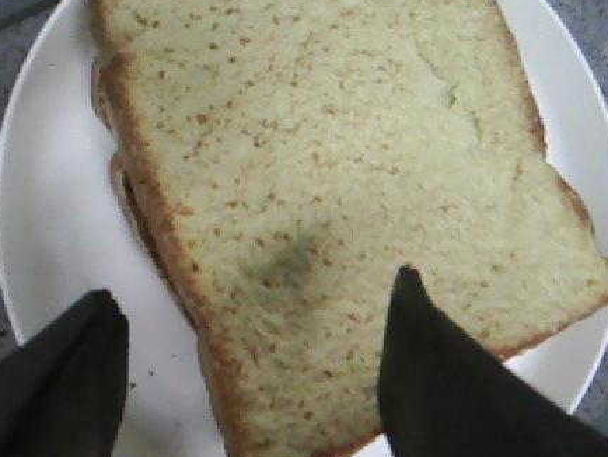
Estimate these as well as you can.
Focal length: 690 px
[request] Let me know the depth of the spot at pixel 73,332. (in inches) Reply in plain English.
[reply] Relative to the camera, the spot at pixel 73,332 sits at a depth of 3.9 inches.
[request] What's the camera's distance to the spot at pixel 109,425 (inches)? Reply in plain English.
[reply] Along the camera's viewing axis, the spot at pixel 109,425 is 4.3 inches out.
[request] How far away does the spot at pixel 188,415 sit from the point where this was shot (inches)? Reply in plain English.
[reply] From the lens, the spot at pixel 188,415 is about 7.6 inches away.
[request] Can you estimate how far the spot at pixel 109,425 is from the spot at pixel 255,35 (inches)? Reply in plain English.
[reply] The distance of the spot at pixel 255,35 from the spot at pixel 109,425 is about 3.9 inches.
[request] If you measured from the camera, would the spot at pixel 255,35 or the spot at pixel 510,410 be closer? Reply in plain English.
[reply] Comparing the spot at pixel 255,35 and the spot at pixel 510,410, the smaller distance from the camera belongs to the spot at pixel 510,410.
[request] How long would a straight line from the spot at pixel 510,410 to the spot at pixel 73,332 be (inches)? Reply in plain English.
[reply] The straight-line distance between the spot at pixel 510,410 and the spot at pixel 73,332 is 2.3 inches.
